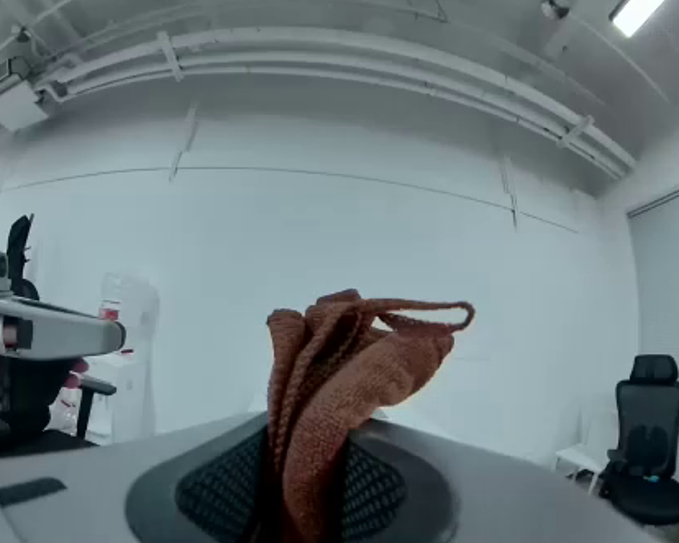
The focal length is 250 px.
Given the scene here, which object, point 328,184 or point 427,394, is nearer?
point 427,394

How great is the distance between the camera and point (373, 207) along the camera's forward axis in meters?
1.621

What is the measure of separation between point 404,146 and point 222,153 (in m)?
1.336

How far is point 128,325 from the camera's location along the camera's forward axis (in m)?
1.072

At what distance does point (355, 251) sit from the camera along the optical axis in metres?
1.530

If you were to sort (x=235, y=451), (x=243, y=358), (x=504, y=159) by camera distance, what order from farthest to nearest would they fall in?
(x=504, y=159), (x=243, y=358), (x=235, y=451)

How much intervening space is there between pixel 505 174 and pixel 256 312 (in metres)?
2.234

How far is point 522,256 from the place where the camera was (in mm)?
1716

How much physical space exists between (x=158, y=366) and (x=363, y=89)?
8.553 feet

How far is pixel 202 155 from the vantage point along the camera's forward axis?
1.563 metres

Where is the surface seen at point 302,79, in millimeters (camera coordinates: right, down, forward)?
(-271, -1661, 1859)

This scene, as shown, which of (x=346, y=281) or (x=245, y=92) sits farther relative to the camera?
(x=245, y=92)

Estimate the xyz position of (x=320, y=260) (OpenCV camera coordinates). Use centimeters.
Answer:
(-11.2, -7.0, 148.8)

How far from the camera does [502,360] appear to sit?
1494 mm

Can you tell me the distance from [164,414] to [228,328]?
686 millimetres

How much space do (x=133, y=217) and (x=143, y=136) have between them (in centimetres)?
76.6

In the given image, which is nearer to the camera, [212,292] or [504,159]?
[212,292]

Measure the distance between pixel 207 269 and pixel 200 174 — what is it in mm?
707

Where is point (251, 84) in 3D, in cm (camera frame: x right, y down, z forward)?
(-69.6, -161.7, 178.4)

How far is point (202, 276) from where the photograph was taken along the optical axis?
136.7cm

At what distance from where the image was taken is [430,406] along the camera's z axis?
1.355 metres

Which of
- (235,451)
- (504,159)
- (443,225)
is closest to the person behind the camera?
(235,451)

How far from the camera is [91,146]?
147.2 cm
